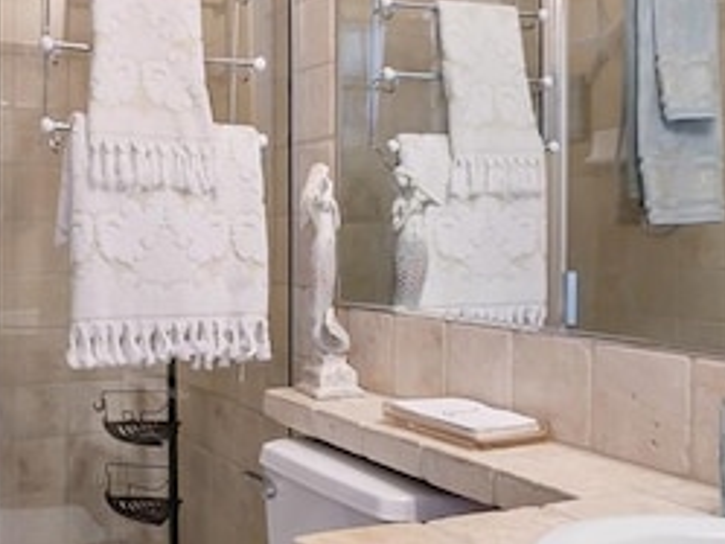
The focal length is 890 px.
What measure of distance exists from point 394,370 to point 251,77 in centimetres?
76

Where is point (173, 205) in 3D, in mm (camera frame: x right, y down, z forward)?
(-366, -129, 1674)

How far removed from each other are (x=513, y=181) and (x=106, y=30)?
80 centimetres

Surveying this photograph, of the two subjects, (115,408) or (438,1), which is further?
(115,408)

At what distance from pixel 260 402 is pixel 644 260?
3.33 feet

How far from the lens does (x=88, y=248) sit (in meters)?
1.58

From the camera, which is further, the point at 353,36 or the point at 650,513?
the point at 353,36

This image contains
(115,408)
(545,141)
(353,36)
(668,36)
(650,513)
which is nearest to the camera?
(650,513)

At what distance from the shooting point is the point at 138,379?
217cm

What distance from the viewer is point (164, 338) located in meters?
1.68

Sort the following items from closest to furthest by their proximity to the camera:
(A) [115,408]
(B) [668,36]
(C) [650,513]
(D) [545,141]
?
(C) [650,513] → (B) [668,36] → (D) [545,141] → (A) [115,408]

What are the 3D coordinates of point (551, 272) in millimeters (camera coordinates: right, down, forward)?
(280, -2, 1465)

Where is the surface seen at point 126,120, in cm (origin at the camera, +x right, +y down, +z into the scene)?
(-45, -29, 164)

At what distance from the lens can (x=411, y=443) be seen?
4.39 ft

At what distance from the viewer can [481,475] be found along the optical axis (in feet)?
3.98

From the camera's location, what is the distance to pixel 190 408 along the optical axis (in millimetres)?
2182

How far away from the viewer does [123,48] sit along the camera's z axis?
166 centimetres

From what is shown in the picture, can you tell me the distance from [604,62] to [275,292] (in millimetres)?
976

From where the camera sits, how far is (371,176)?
181cm

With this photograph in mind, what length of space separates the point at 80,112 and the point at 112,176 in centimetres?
16

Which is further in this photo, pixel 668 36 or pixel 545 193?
pixel 545 193

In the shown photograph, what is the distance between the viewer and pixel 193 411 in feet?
7.15

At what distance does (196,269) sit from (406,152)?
458 millimetres
